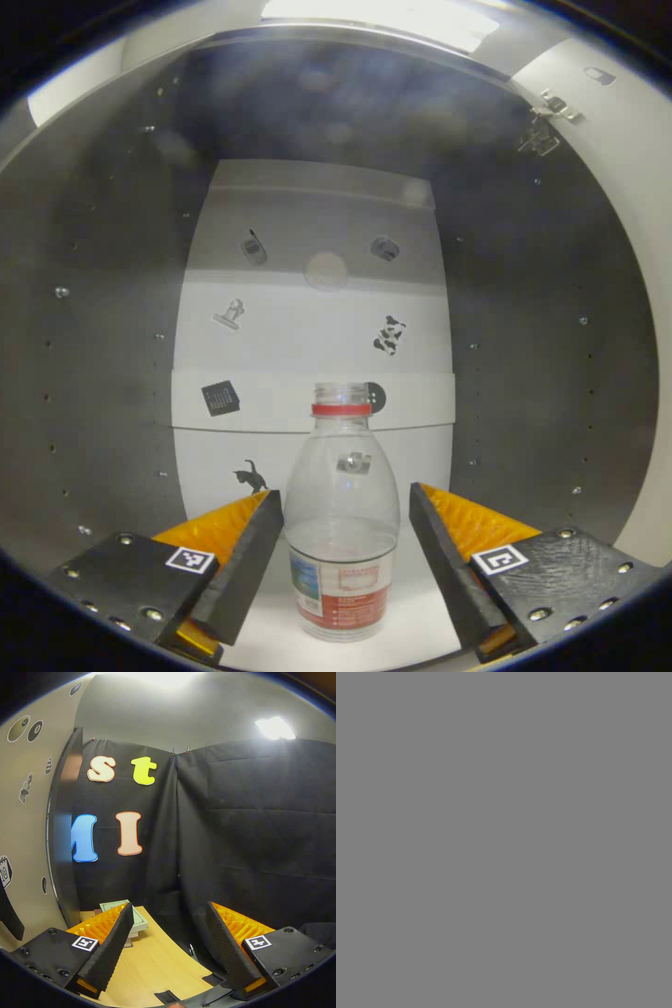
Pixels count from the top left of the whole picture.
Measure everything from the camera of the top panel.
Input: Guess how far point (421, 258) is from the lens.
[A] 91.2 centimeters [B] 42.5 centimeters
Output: B
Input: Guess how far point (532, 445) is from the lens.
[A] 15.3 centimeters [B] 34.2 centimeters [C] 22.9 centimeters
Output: C
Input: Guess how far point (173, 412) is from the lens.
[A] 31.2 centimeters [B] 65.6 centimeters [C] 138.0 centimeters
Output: A
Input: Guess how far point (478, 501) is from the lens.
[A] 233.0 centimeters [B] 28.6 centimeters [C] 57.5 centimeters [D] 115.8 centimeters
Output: B
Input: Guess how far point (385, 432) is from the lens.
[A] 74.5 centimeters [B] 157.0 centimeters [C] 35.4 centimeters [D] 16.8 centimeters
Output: C
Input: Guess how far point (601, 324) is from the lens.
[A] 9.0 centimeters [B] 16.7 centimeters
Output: B
